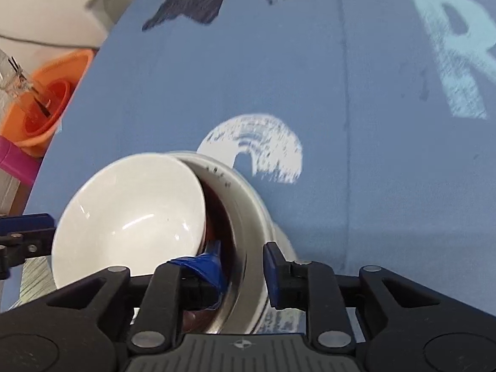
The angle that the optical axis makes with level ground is 58°.
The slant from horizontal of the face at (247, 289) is 44°.
